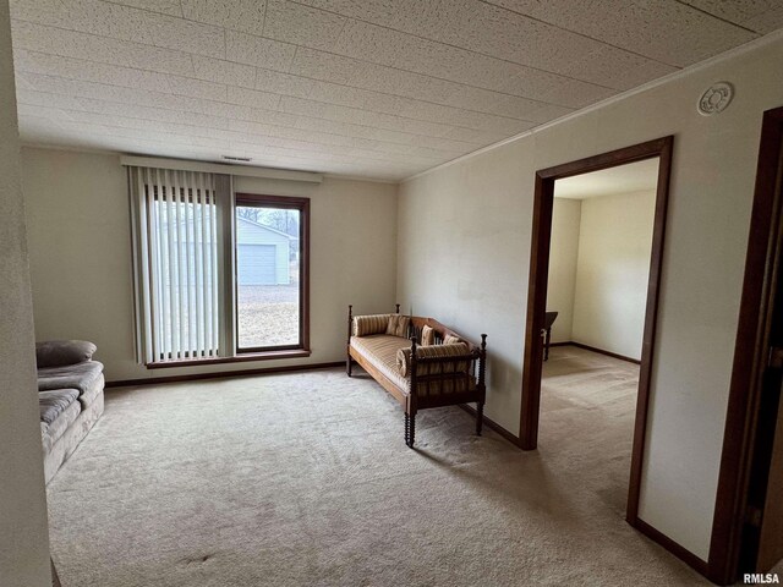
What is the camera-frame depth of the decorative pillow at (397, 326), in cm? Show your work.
Opposite edges: (387, 323), (409, 327)
Real size across the view: about 26.1 cm
Size in pixels = sqrt((409 - 387)^2 + (327 - 323)^2) = 22 px
Focal length: about 380 px
Depth = focal length * real size / size in pixels = 380 * 26.1 / 22 = 450.8 cm
